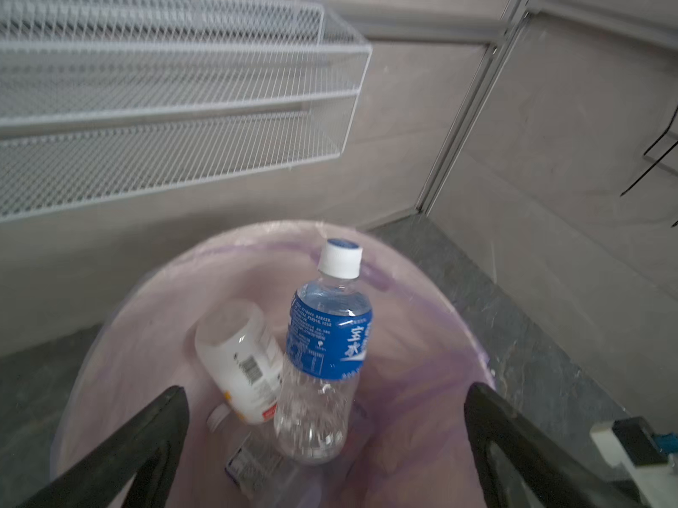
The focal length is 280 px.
> Would the spot at 548,220 be more than 130 centimeters from the camera in this shot? Yes or no?
no
> Of the spot at 445,274 and the spot at 474,22, which lies nearer to the camera?
the spot at 474,22
> what is distance of the spot at 344,167 to the camera
A rough figure will do.
about 59 centimeters
> Is the separation between the spot at 431,159 and the camera under 50 centimeters? Yes or no?
no
> Is the distance from the camera to the spot at 222,354 greater than the distance to the spot at 472,156? Yes or no?
no
> Compute the norm of the vector from the spot at 431,159 to the spot at 548,220. A rough figure will do.
about 29 centimeters
